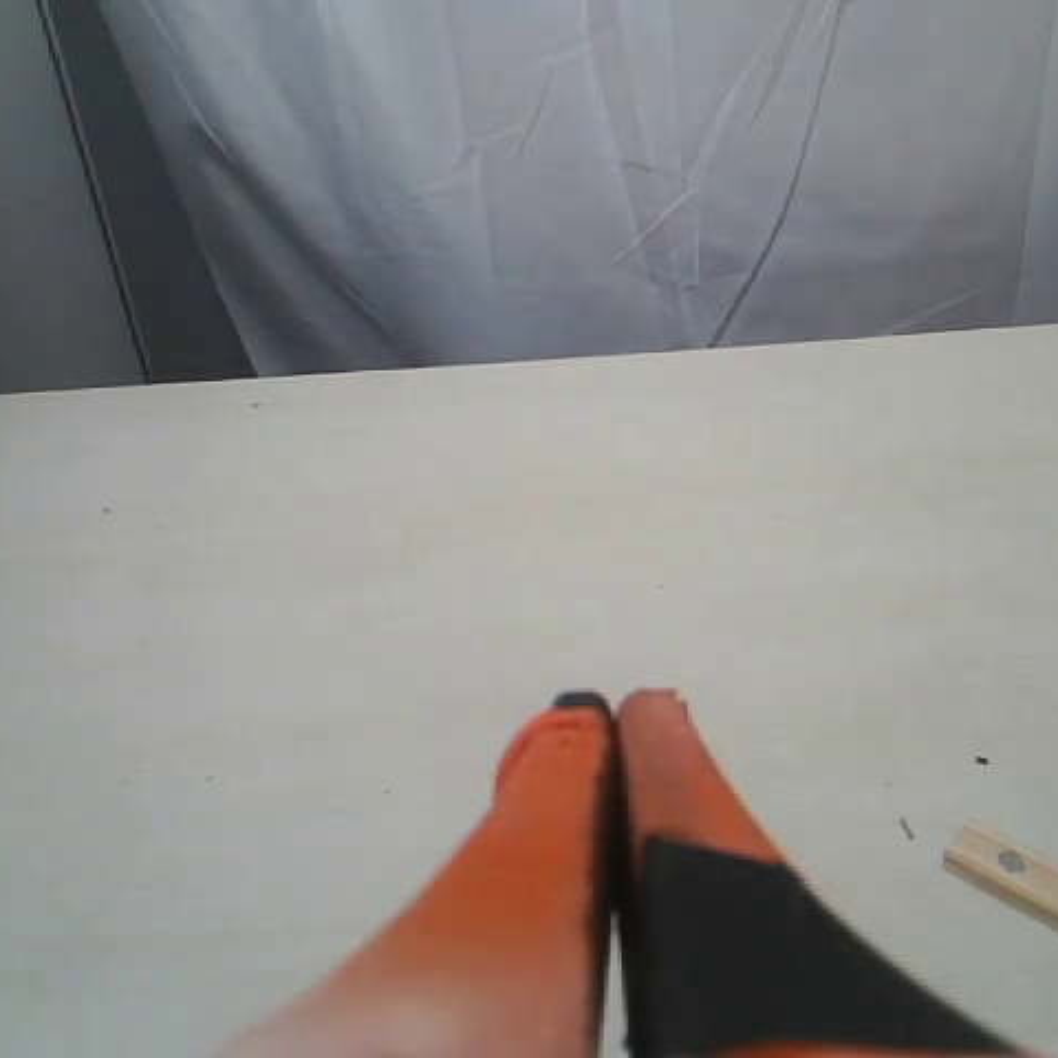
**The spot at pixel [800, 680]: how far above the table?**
It's 0.0 centimetres up.

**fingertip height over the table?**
The drop is 18.8 centimetres.

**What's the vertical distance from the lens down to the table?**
It's 27.4 centimetres up.

